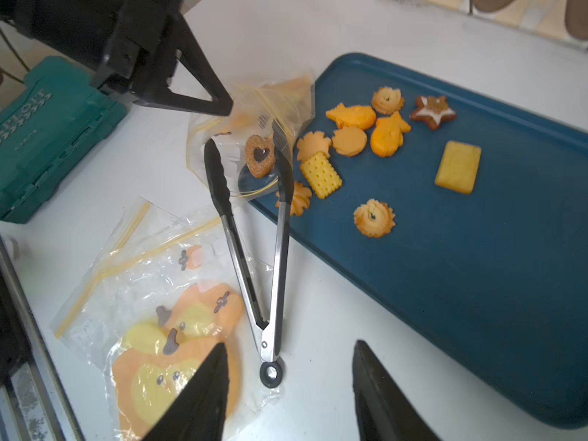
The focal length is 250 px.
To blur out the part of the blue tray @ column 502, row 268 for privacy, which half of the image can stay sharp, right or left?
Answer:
Left.
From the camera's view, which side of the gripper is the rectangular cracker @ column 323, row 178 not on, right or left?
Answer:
Left.
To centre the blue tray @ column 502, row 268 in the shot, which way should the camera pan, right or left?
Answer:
Right.
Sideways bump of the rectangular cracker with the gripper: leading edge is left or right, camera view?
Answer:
Right.
